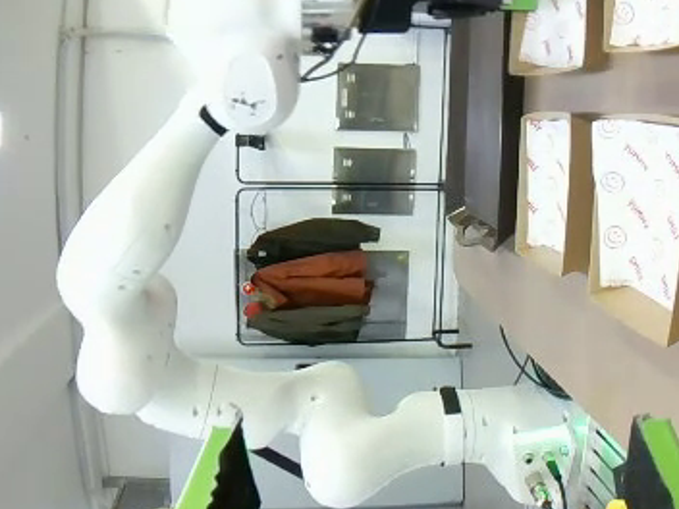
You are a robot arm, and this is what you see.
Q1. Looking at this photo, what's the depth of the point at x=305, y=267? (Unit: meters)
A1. Maybe 4.312m.

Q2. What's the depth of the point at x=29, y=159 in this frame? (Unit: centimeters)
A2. Approximately 352.4cm.

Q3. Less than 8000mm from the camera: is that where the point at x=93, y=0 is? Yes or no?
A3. yes

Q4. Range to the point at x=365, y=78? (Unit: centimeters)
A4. Close to 423.7cm.

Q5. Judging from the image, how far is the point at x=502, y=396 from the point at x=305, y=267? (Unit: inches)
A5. 132.2in or so.

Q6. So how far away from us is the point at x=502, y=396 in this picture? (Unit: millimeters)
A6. The point at x=502, y=396 sits about 986mm away.

